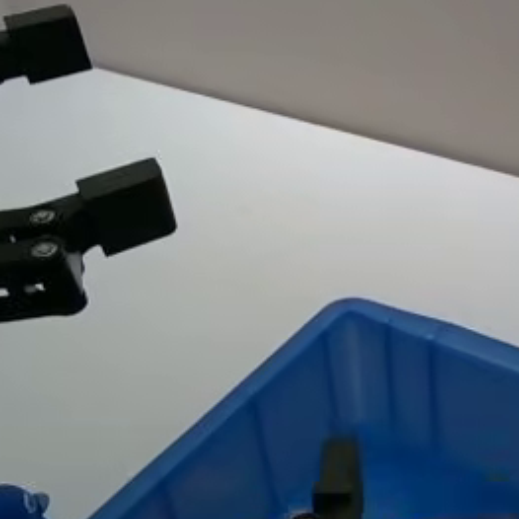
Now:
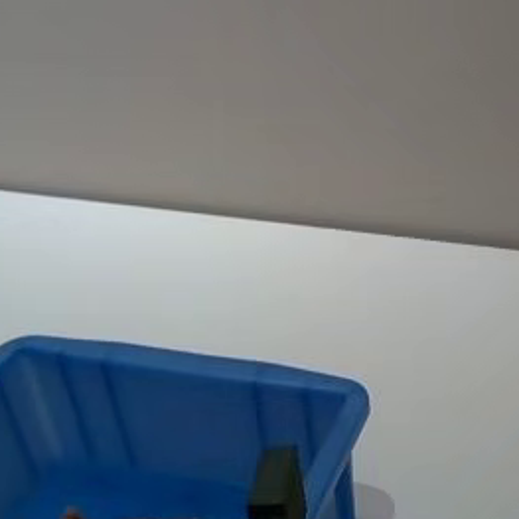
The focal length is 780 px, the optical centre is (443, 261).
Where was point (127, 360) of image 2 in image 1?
[457, 344]
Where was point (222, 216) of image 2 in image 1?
out of view
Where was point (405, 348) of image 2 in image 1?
out of view
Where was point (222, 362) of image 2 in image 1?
out of view
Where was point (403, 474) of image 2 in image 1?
out of view
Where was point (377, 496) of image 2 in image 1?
out of view
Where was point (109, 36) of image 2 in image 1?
out of view
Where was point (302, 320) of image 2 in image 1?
out of view
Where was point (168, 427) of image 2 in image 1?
[485, 421]
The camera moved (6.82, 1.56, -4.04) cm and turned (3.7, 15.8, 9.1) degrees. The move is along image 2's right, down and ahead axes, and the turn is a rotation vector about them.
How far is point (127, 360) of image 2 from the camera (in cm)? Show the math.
Match in image 1: (457, 344)
Lens distortion: small
Corrected for the turn = (457, 344) rotated by (-3.7, -15.8, -9.1) degrees = (255, 413)
Shift in x = 255 - 127 = 128 px
Pixels from centre = 255 - 443 = -188 px
Depth = (focal length × move right - pixels from centre × move ahead) / shift = (780 × 6.82 - (-188) × (-4.04)) / 128 = (5319.6 - 759.52) / 128 = 4560.08 / 128 = 35.6 cm
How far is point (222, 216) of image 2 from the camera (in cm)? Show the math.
Match in image 1: out of view, so can't triangulate
Estimated depth ≈ 61.4 cm
